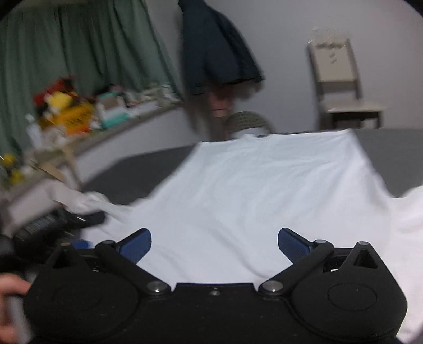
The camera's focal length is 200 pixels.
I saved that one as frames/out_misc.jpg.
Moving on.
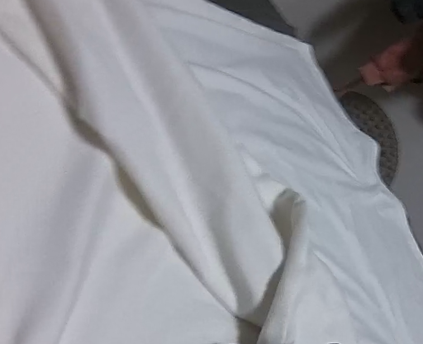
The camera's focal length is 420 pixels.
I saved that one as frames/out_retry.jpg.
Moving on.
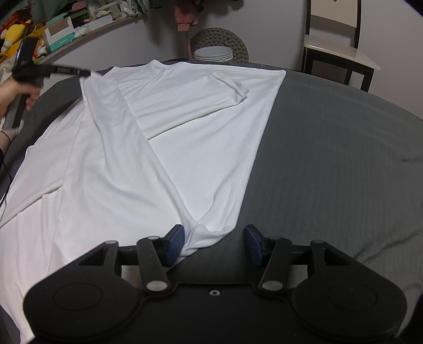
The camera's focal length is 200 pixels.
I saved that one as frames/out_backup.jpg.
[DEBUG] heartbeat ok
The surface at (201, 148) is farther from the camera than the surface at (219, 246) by 0.06 meters.
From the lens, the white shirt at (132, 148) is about 0.23 meters away.
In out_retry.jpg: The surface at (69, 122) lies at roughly 0.16 meters from the camera.
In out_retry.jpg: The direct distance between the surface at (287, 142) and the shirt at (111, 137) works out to 0.16 meters.
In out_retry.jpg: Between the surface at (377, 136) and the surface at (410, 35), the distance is 0.49 meters.
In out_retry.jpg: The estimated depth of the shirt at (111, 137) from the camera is 0.16 meters.
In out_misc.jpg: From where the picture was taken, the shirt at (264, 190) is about 0.33 meters away.
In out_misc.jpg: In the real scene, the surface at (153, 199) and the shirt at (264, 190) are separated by 0.23 meters, point to point.
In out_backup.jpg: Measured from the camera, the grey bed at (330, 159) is 0.20 meters away.
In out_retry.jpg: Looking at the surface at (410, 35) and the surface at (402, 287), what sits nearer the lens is the surface at (402, 287).
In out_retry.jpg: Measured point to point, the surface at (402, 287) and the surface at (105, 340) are 0.26 meters apart.
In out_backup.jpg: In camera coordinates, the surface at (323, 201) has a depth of 0.17 meters.
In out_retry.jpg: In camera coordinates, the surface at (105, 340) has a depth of 0.12 meters.
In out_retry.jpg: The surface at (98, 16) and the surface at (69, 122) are 0.08 meters apart.
